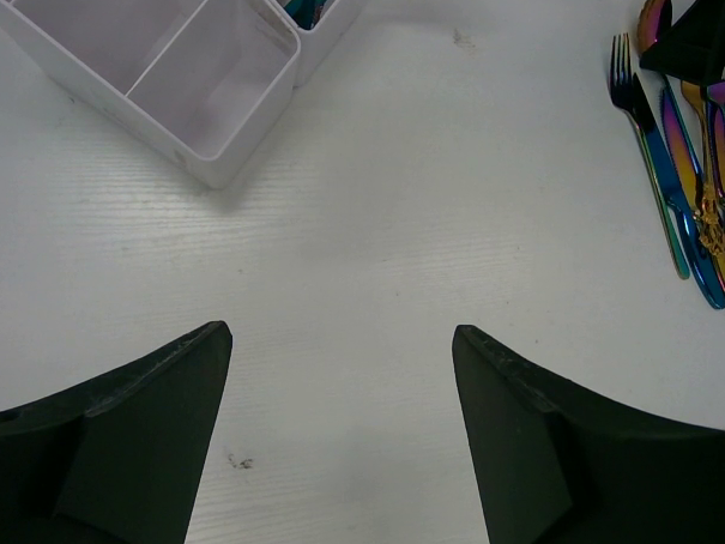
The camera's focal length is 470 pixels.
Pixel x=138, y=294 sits 12.0 inches from the camera.
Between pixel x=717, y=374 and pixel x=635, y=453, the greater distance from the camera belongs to pixel x=717, y=374.
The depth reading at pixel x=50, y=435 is 2.5 inches.
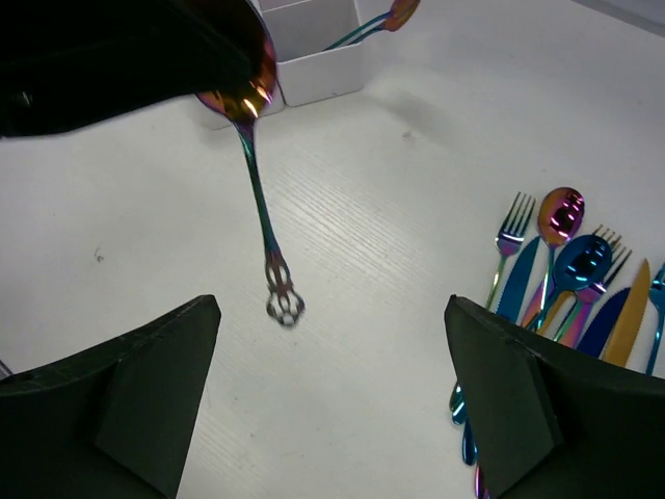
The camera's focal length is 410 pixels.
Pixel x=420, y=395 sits 14.1 inches from the camera.
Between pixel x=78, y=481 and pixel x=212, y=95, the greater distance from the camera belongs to pixel x=212, y=95.
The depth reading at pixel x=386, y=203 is 16.4 inches.
